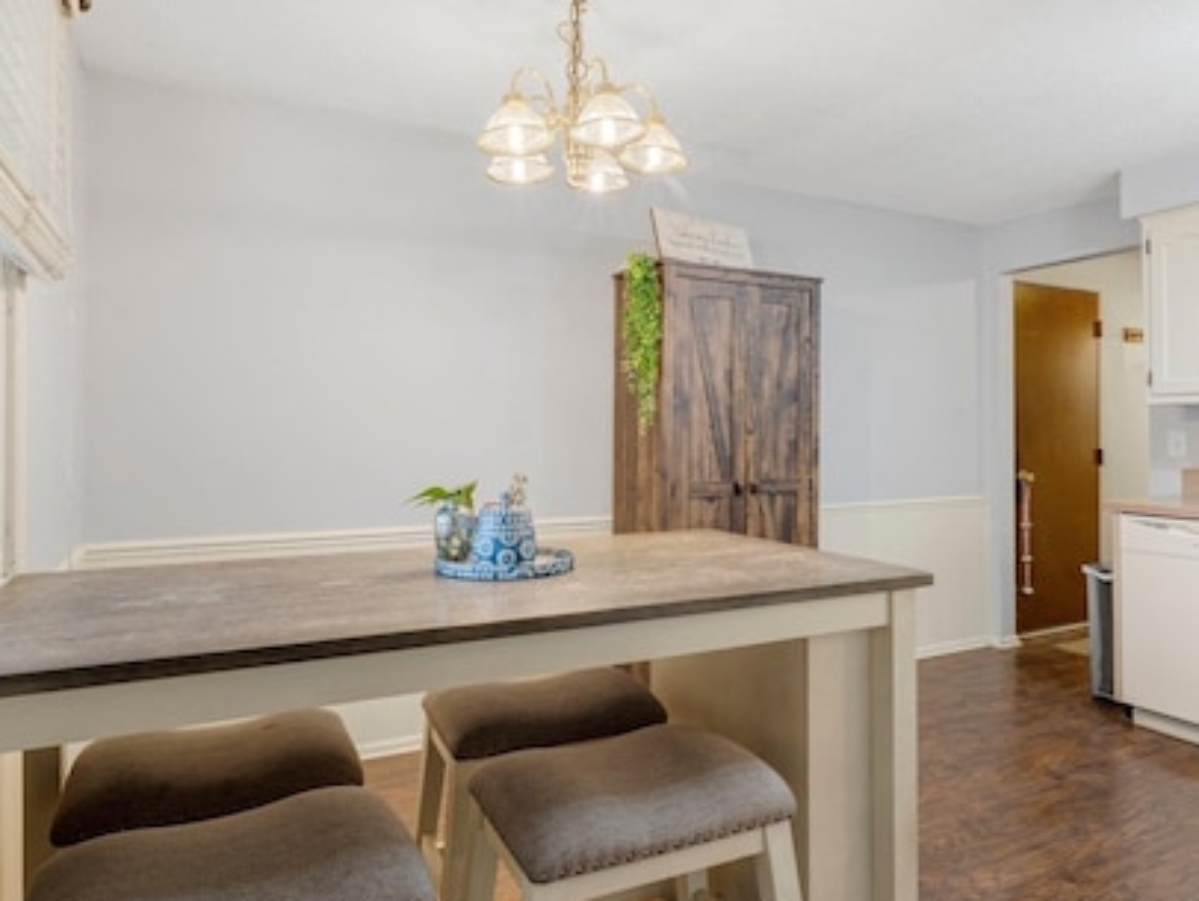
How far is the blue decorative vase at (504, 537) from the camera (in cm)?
158.6
